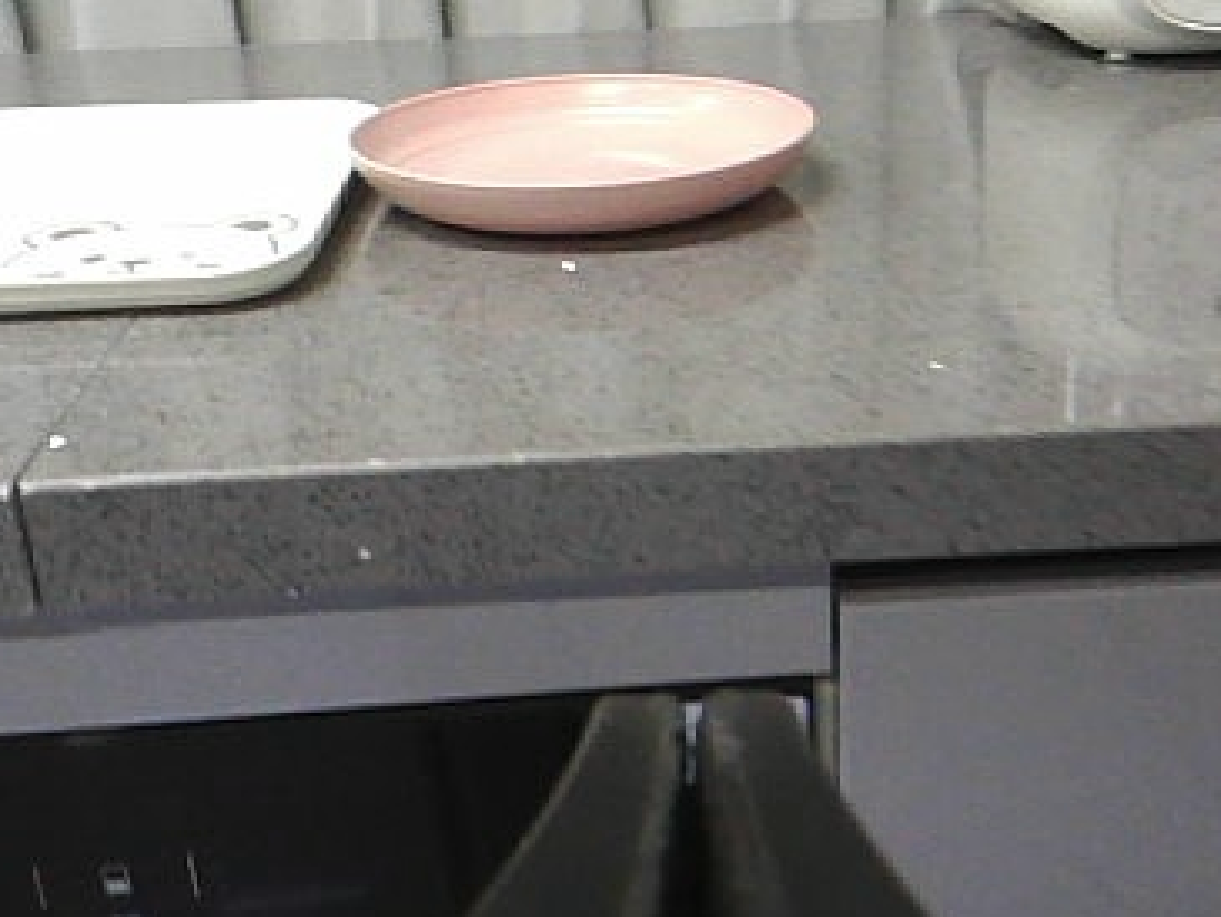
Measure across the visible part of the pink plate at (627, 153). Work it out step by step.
Actual span ≈ 19.1 cm
Edge pixels: (356, 153), (797, 153)
Span in the image = 797 − 356 = 441 px
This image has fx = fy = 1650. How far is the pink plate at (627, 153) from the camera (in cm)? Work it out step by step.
Depth = focal length × actual span ÷ span in the image = 1650 × 19.1 ÷ 441 = 71.5 cm
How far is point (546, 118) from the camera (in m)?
0.773
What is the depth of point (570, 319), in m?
0.563
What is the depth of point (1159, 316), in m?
0.550
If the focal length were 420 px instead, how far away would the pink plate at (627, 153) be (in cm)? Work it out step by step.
Depth = focal length × actual span ÷ span in the image = 420 × 19.1 ÷ 441 = 18.2 cm
